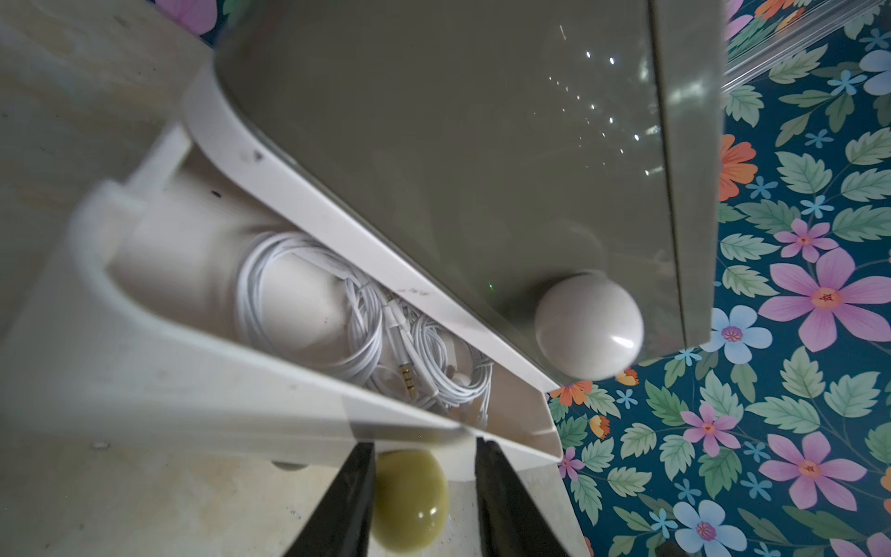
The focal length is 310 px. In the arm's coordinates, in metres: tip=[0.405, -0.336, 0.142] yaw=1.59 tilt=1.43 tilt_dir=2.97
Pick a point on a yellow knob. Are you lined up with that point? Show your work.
Yellow knob: at (409, 502)
Where the gripper would land if it went straight down: (216, 528)
Gap right in the picture ≈ -0.009 m, after correcting for the viewing angle (in raw pixels, the point is right of the landing spot)
Gap up in the picture ≈ -0.013 m, after correcting for the viewing angle (in raw pixels, the point is above the landing spot)
Picture right, in the arm's axes = (cos(yaw), sin(yaw)) = (cos(1.59), sin(1.59)) = (-0.019, 1.000)
Picture up, in the arm's axes = (-sin(yaw), cos(yaw)) = (-1.000, -0.019)
Move = gap right × picture right + gap up × picture up = -0.009 × (-0.019, 1.000) + (-0.013) × (-1.000, -0.019) = (0.013, -0.009) m
New position = tip + move = (0.405, -0.336) + (0.013, -0.009) = (0.418, -0.345) m
Length of the move = √(0.013² + (-0.009)²) = 0.016 m
Lined up (within 0.02 m)? 0.016 < 0.02, so yes
